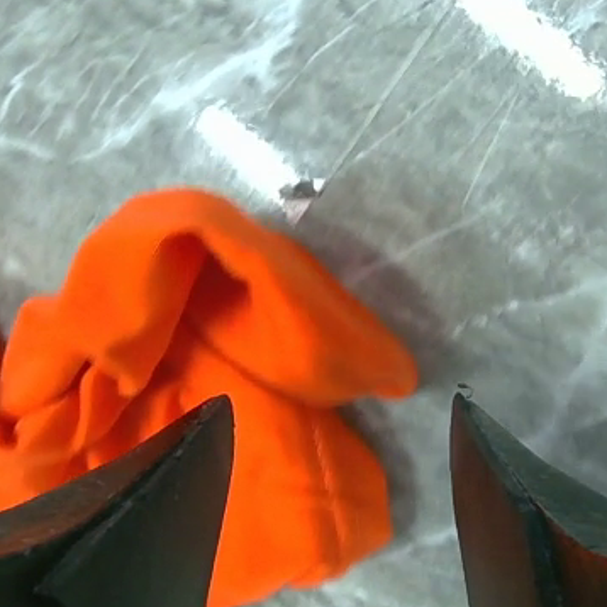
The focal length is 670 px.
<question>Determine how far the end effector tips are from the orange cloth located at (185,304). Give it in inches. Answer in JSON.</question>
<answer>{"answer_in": 2}</answer>
